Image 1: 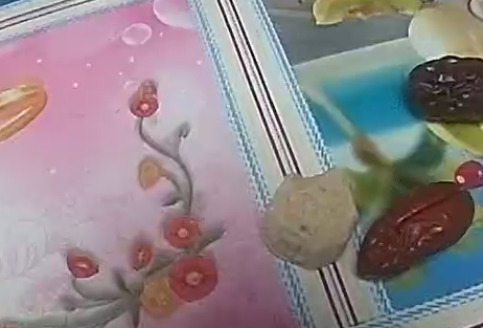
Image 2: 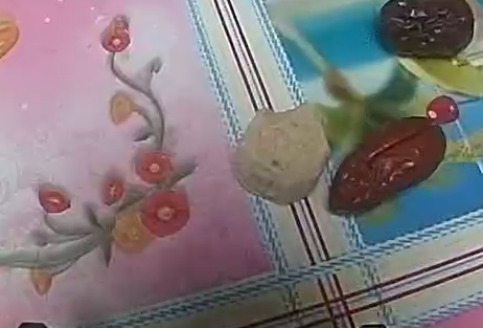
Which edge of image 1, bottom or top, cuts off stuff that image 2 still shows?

bottom

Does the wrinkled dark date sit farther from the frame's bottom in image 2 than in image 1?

yes

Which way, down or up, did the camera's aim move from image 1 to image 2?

down

